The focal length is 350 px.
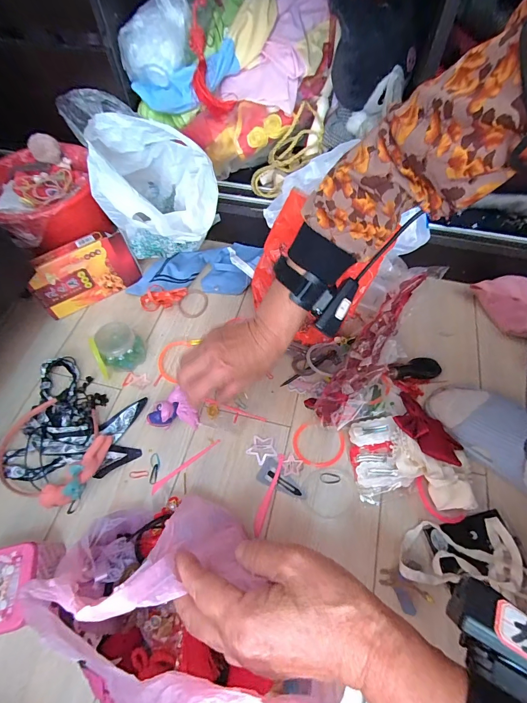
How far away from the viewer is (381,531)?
0.420 m

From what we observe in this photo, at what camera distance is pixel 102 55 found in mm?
554

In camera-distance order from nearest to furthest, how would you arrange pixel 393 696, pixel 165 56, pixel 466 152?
pixel 393 696 < pixel 466 152 < pixel 165 56

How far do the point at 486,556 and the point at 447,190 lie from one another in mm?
394

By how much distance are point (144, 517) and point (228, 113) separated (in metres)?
0.598

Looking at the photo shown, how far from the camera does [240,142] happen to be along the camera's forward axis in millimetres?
563

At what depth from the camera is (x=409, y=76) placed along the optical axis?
550mm

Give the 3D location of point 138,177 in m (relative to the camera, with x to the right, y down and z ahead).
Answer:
(-0.195, -0.271, 0.543)

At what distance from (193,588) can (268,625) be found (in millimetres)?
60

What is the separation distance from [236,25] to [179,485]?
686mm

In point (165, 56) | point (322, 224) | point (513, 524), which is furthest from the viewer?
point (165, 56)

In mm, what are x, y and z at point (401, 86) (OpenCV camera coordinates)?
(206, -396, 519)

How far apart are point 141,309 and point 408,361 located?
0.446 meters

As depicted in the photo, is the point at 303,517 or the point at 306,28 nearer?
the point at 303,517

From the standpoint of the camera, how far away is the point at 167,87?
586 millimetres

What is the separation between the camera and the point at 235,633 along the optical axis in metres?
0.202

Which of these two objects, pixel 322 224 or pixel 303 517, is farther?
pixel 303 517

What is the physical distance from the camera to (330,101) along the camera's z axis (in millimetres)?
627

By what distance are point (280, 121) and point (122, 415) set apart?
535 mm

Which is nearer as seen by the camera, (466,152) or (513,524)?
(466,152)

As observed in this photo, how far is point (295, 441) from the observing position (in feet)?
1.571

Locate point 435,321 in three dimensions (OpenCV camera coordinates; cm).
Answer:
(28.8, -5.0, 58.1)

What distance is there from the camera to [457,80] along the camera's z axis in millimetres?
247
